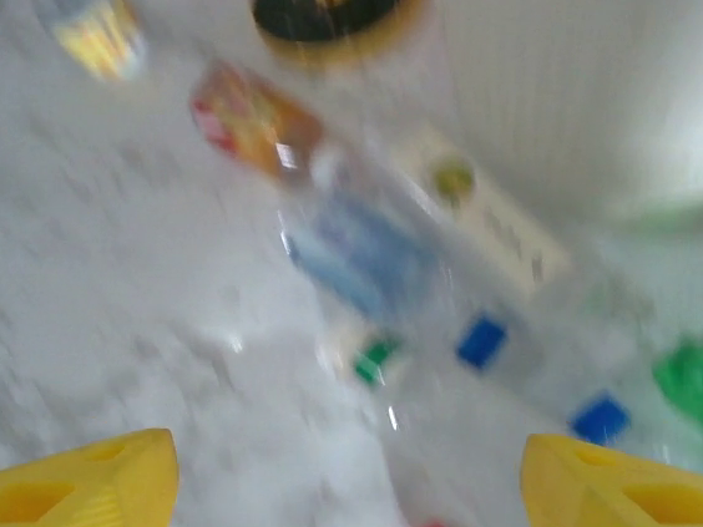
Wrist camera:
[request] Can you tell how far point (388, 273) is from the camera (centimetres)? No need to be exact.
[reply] 29 cm
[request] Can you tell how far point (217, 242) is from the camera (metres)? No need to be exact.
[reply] 0.39 m
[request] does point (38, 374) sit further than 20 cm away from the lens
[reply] Yes
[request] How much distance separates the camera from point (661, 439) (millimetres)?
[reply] 269 mm
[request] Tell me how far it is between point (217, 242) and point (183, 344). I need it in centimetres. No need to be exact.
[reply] 8 cm
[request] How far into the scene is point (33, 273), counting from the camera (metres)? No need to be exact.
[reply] 0.43 m
